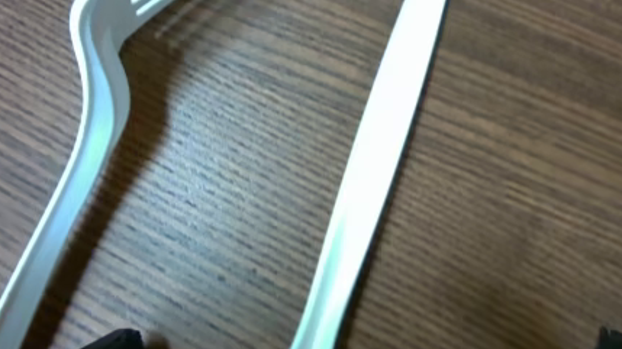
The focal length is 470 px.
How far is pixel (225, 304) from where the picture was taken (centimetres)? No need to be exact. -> 11
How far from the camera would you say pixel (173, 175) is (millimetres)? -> 118
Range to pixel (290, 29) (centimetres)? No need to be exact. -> 13
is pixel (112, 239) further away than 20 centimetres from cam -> Nope.
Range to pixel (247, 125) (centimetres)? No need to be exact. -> 12
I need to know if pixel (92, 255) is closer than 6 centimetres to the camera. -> Nope.
